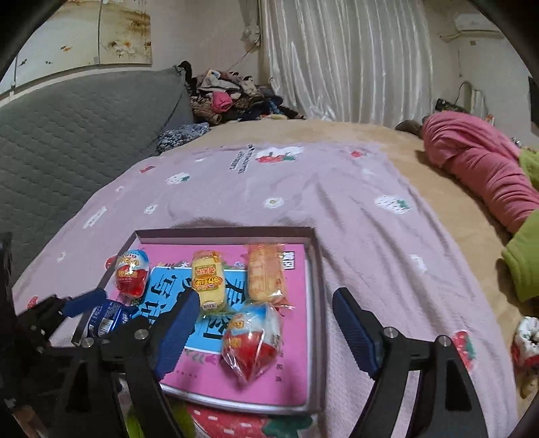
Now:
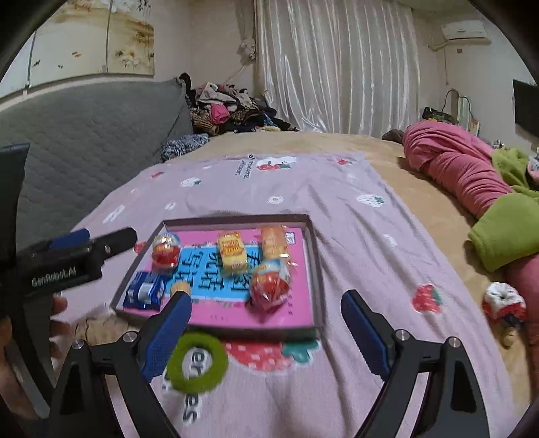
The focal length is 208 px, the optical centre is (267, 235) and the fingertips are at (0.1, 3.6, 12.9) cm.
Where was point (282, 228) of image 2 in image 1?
[278, 247]
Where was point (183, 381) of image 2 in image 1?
out of view
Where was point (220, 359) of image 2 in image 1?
[186, 428]
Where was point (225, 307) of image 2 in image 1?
[194, 360]
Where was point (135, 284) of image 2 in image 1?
[95, 318]
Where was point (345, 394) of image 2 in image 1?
out of view
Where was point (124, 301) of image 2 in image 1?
[87, 335]
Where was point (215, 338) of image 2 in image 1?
[180, 402]
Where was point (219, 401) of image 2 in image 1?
out of view
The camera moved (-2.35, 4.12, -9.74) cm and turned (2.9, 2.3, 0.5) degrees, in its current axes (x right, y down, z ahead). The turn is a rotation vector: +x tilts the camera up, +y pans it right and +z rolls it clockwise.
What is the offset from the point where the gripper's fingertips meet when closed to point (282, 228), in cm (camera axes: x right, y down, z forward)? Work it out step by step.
In image 1: (278, 247)
Lens distortion: small
Corrected for the turn = (278, 247) rotated by (-2.9, -2.3, -0.5) degrees = (270, 258)
Parallax in y = 258 - 228 = 30 px
Pixels from centre = 258 - 235 = 23 px
Depth = (focal length · move down - pixels from centre · move ahead) / parallax = (208 · 4.12 - 23 · (-9.74)) / 30 = (856.96 - (-224.02)) / 30 = 1080.98 / 30 = 36.0 cm
Right of the camera = (x - centre x) · depth / focal length = (282 - 267) · 36.0 / 208 = 2.6 cm
Down from the camera = (y - centre y) · depth / focal length = (228 - 235) · 36.0 / 208 = -1.2 cm
From the fingertips = (right, down, depth) - fingertips = (2.6, -1.2, 36.0) - (0.1, 3.6, 12.9) = (2.5, -4.8, 23.1) cm
Is that point where the fingertips would close? no
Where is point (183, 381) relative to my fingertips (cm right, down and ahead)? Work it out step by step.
In image 1: out of view, so can't triangulate
Estimated depth ≈ 16.4 cm
Right of the camera ≈ -8.7 cm
Down from the camera ≈ 15.2 cm
From the fingertips = (right, down, depth) - fingertips = (-8.7, 15.2, 16.4) - (0.1, 3.6, 12.9) = (-8.8, 11.6, 3.5) cm
Is that point where the fingertips would close? no
